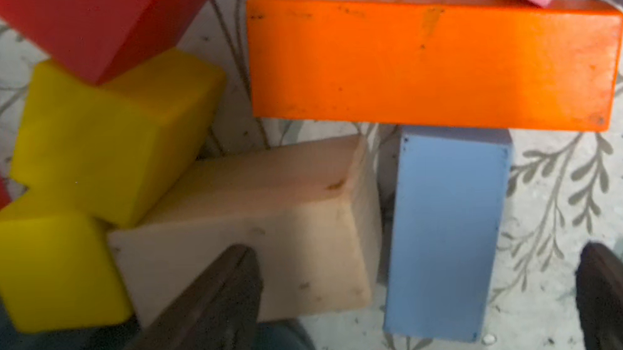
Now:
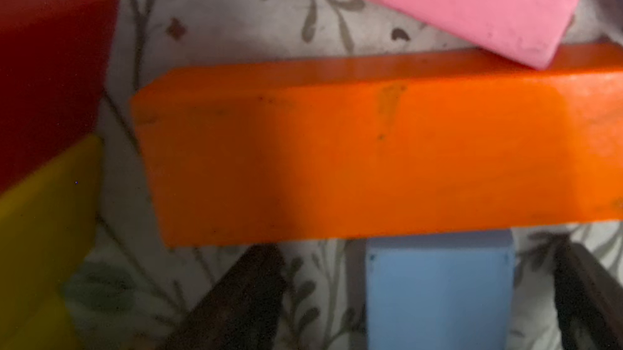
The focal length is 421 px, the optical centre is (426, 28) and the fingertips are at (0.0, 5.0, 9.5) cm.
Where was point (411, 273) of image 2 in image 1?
[434, 155]
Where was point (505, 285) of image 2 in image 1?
[502, 181]
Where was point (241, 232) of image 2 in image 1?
[311, 110]
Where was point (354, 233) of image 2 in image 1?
[394, 120]
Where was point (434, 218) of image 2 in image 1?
[454, 114]
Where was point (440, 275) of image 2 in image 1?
[455, 159]
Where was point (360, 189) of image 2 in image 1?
[403, 86]
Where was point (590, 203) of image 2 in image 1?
[571, 114]
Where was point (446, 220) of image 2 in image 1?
[463, 117]
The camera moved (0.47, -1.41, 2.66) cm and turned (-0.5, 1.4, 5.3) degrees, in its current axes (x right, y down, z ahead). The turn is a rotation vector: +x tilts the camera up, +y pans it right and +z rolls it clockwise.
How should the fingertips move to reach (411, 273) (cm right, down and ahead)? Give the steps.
Match in image 1: (434, 155)
Lens distortion: small
Without the rotation = (434, 155) rotated by (0.5, -1.4, -5.3) degrees = (435, 150)
Shift in y = 150 − 273 = -123 px
Pixels from centre = 150 − 28 = 122 px
Depth = (focal length × move down − pixels from centre × move ahead) ÷ shift = (421 × (-1.41) − 122 × 2.66) ÷ (-123) = (-593.61 − 324.52) ÷ (-123) = -918.13 ÷ (-123) = 7.5 cm
Right of the camera ≈ -0.3 cm
Down from the camera ≈ 4.1 cm
Offset = (right, down, depth) − fingertips = (-0.3, 4.1, 7.5) − (0.0, 5.0, 9.5) = (-0.3, -0.9, -2.0) cm
Between the fingers? maybe
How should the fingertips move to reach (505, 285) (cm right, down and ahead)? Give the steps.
Match in image 1: (502, 181)
Lens distortion: small
Without the rotation = (502, 181) rotated by (0.5, -1.4, -5.3) degrees = (505, 169)
Shift in y = 169 − 285 = -116 px
Pixels from centre = 169 − 28 = 141 px
Depth = (focal length × move down − pixels from centre × move ahead) ÷ shift = (421 × (-1.41) − 141 × 2.66) ÷ (-116) = (-593.61 − 375.06) ÷ (-116) = -968.67 ÷ (-116) = 8.4 cm
Right of the camera ≈ 1.6 cm
Down from the camera ≈ 4.8 cm
Offset = (right, down, depth) − fingertips = (1.6, 4.8, 8.4) − (0.0, 5.0, 9.5) = (1.6, -0.2, -1.1) cm
Between the fingers? yes
